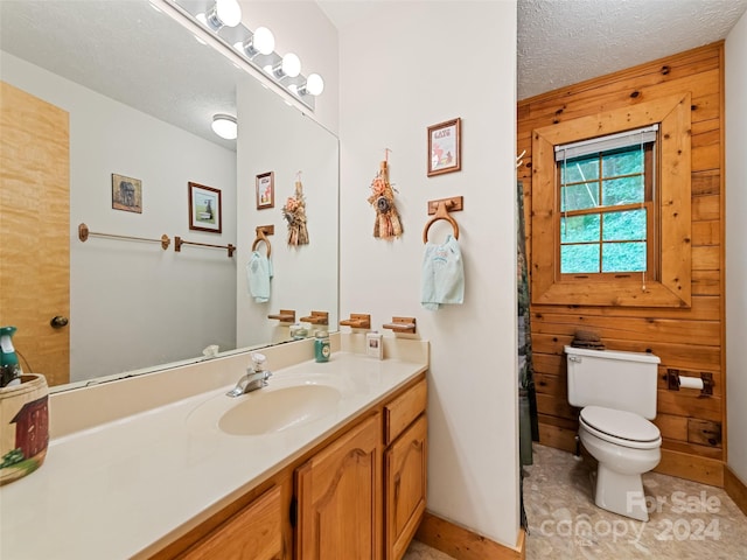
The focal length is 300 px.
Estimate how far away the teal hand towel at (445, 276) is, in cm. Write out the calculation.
Edges: (448, 234), (448, 304)
True size ≈ 29.7 cm
Size in pixels = 304 - 234 = 70 px
Depth = focal length × true size / size in pixels = 300 × 29.7 / 70 = 127.3 cm
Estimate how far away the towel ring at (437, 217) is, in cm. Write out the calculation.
Edges: (444, 201), (424, 244)
True size ≈ 20.9 cm
Size in pixels = √((444 - 424)² + (244 - 201)²) = 47 px
Depth = focal length × true size / size in pixels = 300 × 20.9 / 47 = 133.4 cm
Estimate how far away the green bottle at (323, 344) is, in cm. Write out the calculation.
Edges: (322, 329), (322, 362)
True size ≈ 15.6 cm
Size in pixels = 362 - 329 = 33 px
Depth = focal length × true size / size in pixels = 300 × 15.6 / 33 = 141.8 cm
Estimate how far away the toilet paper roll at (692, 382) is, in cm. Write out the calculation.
Edges: (679, 381), (703, 384)
True size ≈ 14.2 cm
Size in pixels = √((703 - 679)² + (384 - 381)²) = 24 px
Depth = focal length × true size / size in pixels = 300 × 14.2 / 24 = 177.5 cm
